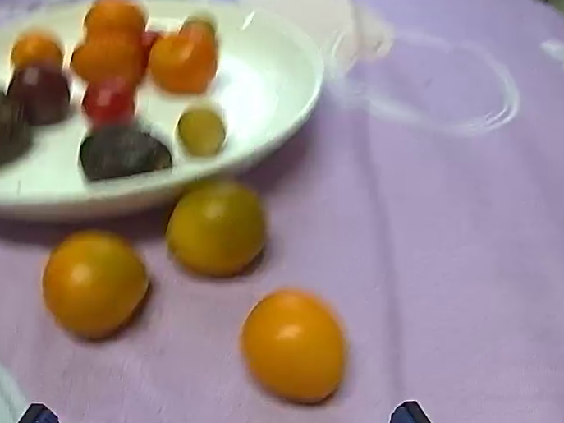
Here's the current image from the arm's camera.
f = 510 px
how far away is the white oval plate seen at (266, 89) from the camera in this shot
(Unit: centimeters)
29.8 cm.
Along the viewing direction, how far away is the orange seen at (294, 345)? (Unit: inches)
6.3 in.
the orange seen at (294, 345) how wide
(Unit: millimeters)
35 mm.
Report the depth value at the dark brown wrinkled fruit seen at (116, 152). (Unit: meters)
0.220 m.
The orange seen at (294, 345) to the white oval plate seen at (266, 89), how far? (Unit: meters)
0.195 m.
